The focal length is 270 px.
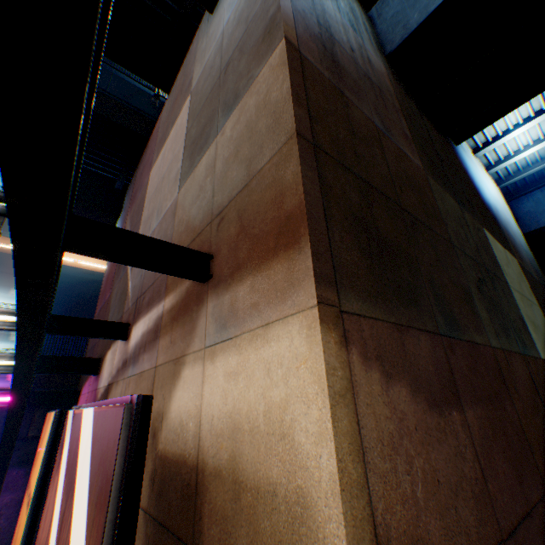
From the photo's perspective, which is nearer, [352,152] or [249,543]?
[249,543]

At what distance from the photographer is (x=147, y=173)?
8945 millimetres

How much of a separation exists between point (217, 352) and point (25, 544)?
4520 millimetres

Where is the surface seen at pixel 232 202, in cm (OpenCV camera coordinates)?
(-43, -77, 297)

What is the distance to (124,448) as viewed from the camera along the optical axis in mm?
1199

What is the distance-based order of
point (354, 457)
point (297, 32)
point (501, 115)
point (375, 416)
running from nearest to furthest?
point (354, 457) < point (375, 416) < point (297, 32) < point (501, 115)

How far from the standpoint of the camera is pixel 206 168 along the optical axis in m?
4.02

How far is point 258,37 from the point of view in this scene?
3570 mm

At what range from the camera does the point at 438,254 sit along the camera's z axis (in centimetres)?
355

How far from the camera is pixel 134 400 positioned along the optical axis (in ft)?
4.18

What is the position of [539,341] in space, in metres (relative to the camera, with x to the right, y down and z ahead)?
(5.64, 1.45, 5.76)

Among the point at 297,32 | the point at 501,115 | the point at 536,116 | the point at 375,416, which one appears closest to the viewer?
the point at 375,416

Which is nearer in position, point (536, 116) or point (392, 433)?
point (392, 433)

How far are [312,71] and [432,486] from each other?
391cm

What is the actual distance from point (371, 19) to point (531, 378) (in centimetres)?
931

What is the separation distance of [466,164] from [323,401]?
10867 mm

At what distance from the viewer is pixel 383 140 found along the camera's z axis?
12.8 feet

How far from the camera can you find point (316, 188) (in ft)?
7.05

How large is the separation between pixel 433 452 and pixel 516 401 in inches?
96.0

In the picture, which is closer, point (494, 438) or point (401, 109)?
point (494, 438)

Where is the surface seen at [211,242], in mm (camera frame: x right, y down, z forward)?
(-712, -353, 3186)

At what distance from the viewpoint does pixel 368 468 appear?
55.6 inches

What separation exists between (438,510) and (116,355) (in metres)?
6.26
